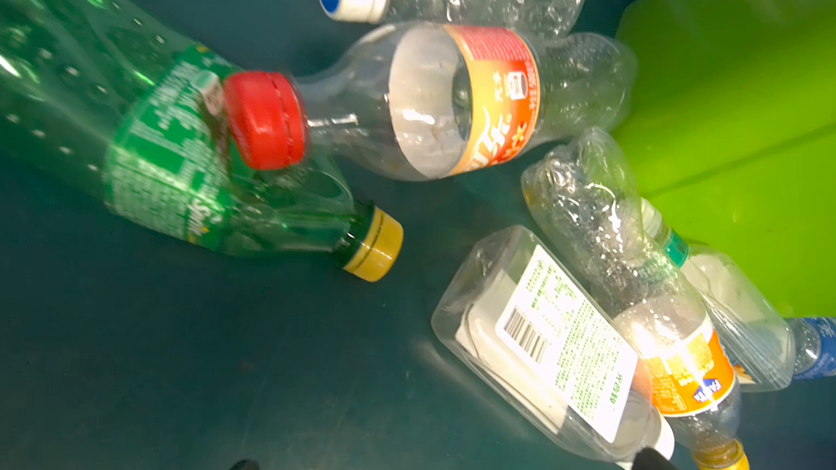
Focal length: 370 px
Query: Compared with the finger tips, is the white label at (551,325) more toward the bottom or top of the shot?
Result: The white label at (551,325) is nearer the top of the shot than the finger tips.
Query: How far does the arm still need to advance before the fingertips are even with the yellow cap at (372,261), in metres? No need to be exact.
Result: About 0.07 m, forward only.
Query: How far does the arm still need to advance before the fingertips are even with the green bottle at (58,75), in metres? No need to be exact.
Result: About 0.04 m, forward only.
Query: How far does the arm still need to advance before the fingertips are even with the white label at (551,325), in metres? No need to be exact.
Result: About 0.08 m, forward only.
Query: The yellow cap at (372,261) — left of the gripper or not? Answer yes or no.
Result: Yes.
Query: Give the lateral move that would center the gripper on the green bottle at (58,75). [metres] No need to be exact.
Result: Estimate: 0.10 m to the left.
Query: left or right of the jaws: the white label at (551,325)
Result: Right, no doubt.
